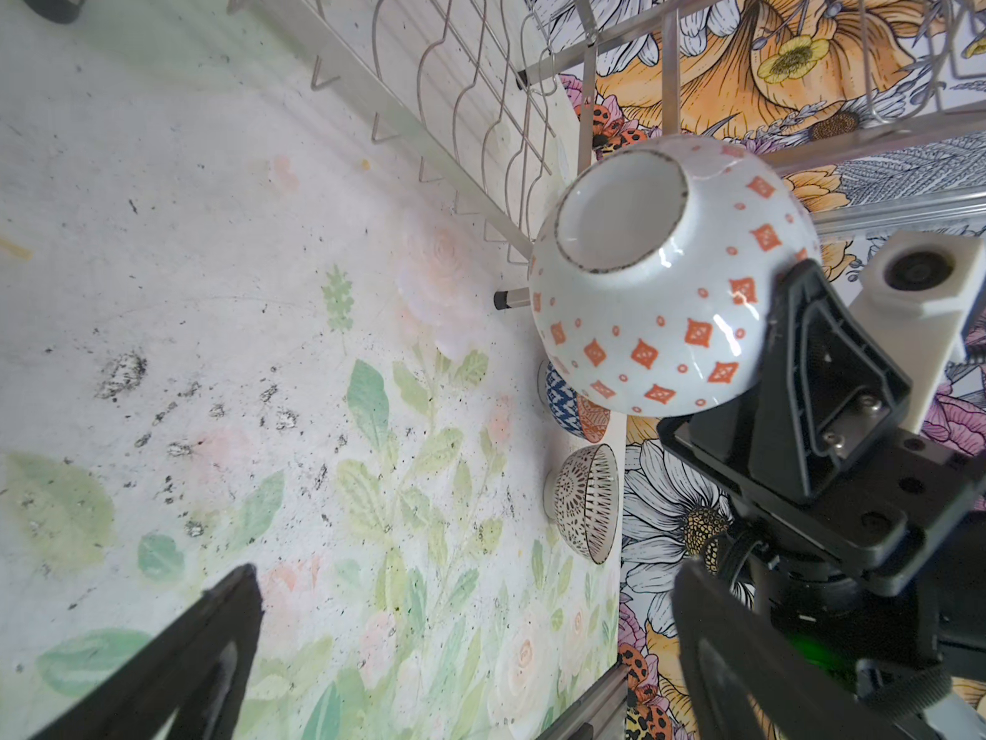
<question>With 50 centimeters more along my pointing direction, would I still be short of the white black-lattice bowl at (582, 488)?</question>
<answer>No</answer>
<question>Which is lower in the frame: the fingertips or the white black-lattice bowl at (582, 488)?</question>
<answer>The fingertips</answer>
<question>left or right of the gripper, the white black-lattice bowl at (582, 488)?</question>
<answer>Right</answer>
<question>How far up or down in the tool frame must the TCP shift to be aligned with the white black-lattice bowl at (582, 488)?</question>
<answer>Down by 20.5 centimeters</answer>
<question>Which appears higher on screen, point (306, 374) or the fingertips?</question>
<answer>Point (306, 374)</answer>
